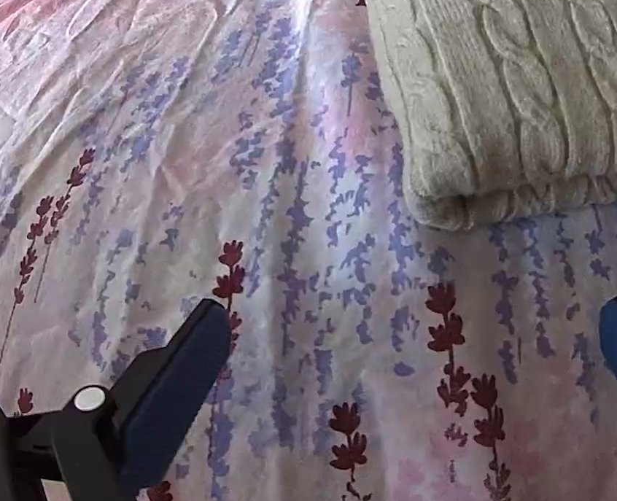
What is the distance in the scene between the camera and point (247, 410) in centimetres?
12.1

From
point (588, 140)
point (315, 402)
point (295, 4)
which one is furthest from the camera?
point (295, 4)

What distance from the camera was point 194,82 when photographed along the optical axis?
0.183 meters

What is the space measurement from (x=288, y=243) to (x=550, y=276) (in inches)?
3.23

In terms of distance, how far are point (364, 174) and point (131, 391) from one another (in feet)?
0.317

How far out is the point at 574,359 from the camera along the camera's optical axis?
0.109m

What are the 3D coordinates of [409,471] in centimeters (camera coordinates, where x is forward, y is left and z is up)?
(10.3, -2.2, -5.7)

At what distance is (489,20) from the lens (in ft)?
0.346

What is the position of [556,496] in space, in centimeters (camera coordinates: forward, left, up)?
(8.9, -5.7, -6.6)

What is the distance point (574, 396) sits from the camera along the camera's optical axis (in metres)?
0.104

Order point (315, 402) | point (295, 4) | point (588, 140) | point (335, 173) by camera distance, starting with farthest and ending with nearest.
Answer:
point (295, 4)
point (335, 173)
point (315, 402)
point (588, 140)

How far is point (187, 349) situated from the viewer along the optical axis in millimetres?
98

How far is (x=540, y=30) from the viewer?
0.335 feet

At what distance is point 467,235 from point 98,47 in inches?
8.37

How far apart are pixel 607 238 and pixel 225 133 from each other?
0.144 meters

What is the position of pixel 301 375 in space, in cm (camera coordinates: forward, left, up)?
(12.3, 0.3, -3.5)

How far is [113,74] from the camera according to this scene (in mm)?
196

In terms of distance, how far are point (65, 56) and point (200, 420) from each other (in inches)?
8.16

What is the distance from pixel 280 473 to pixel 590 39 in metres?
0.151

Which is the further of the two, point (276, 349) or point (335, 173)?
point (335, 173)

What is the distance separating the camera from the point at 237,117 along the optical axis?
170mm

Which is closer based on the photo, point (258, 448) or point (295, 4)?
point (258, 448)
